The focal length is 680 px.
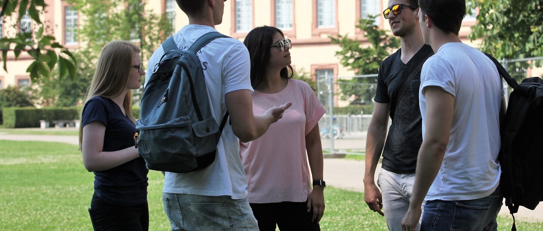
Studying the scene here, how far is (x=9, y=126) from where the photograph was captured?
1689 inches

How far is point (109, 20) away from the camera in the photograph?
3529 cm

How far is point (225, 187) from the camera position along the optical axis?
9.08 ft

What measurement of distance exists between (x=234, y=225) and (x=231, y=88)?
0.56 metres

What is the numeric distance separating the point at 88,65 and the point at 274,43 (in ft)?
134

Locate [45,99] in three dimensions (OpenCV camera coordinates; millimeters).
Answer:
(-15010, -1085, 46235)

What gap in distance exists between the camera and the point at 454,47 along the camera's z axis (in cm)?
286

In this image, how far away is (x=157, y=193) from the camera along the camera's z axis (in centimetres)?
1058

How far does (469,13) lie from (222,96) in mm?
10841

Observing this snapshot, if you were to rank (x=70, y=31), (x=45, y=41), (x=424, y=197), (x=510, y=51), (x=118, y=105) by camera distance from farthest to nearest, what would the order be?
(x=70, y=31) → (x=510, y=51) → (x=118, y=105) → (x=424, y=197) → (x=45, y=41)

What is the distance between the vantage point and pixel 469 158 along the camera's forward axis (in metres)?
2.82

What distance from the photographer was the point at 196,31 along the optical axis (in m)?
2.87

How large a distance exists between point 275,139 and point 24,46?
5.62ft

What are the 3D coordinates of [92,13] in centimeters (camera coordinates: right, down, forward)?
(-918, -527, 3564)

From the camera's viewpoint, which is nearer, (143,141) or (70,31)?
(143,141)

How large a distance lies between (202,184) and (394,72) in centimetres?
154

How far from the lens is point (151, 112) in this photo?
107 inches

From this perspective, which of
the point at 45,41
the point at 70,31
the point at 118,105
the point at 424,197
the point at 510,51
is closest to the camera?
the point at 45,41

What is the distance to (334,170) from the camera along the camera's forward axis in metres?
14.0

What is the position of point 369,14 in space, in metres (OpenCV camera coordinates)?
(4.76, -4.94, 33.13)

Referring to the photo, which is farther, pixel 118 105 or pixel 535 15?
pixel 535 15

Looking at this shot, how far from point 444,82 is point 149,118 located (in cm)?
119
